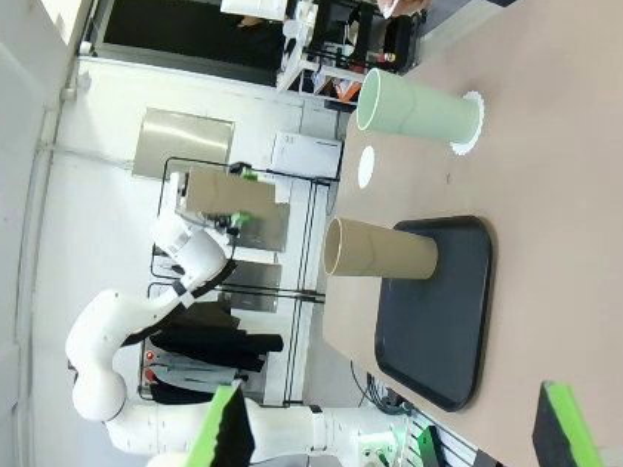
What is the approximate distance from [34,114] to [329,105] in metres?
2.618

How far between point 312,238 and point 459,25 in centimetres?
250.6

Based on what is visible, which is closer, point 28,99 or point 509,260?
point 509,260

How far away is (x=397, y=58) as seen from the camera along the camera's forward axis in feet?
10.733

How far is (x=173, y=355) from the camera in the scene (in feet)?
14.480

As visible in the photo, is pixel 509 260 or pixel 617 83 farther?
pixel 509 260

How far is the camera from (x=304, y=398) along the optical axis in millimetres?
4693

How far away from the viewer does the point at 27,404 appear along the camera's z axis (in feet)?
13.552

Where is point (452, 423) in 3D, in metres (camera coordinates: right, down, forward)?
(0.187, 0.257, 0.667)

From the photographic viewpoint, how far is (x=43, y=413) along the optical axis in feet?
13.908

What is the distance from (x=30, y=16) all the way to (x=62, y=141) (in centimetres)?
134.4

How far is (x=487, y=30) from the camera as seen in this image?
0.722 meters

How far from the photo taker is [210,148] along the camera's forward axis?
4.586 meters

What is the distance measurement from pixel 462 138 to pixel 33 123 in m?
4.010

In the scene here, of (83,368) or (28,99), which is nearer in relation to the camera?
(83,368)

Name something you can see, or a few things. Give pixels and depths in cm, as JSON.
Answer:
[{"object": "mint cup", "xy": [415, 113], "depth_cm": 68.4}, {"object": "tray", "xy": [438, 321], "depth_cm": 75.1}]

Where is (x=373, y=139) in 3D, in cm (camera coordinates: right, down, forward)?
(13.5, -20.7, 115.1)

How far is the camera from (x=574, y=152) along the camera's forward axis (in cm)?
50.9
